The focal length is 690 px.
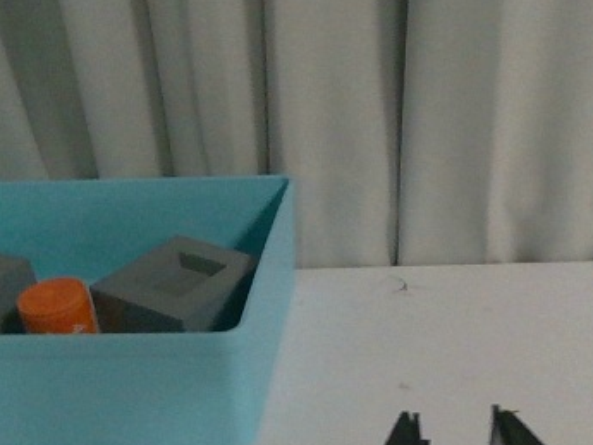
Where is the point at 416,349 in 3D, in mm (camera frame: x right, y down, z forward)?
(95, 101, 530)

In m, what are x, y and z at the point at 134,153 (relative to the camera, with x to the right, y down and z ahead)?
(-0.139, -0.059, 0.620)

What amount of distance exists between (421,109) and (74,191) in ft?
1.006

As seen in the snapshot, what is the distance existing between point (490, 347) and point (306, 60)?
270mm

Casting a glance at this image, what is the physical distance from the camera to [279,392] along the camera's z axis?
1.640 ft

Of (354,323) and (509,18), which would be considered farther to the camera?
(354,323)

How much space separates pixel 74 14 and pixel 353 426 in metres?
0.372

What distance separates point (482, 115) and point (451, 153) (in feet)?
0.139

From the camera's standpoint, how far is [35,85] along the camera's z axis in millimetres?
613

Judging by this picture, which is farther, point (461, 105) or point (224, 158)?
point (224, 158)

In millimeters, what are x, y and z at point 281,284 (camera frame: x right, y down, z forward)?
(-11, 50, 547)

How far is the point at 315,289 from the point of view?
0.621m

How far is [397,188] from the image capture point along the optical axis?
61.5cm

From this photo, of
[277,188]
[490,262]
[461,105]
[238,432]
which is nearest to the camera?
[238,432]

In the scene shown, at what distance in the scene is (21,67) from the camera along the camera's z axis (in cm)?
60.7

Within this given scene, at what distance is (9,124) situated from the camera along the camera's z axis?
2.016ft

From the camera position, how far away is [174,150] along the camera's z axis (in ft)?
2.023

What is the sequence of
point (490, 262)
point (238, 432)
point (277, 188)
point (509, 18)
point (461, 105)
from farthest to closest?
1. point (490, 262)
2. point (277, 188)
3. point (461, 105)
4. point (509, 18)
5. point (238, 432)

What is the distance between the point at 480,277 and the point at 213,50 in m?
0.303

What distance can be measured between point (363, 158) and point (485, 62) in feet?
0.432

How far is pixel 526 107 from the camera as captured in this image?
1.838 feet

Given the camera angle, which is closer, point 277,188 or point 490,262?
point 277,188

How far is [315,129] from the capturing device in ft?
1.914
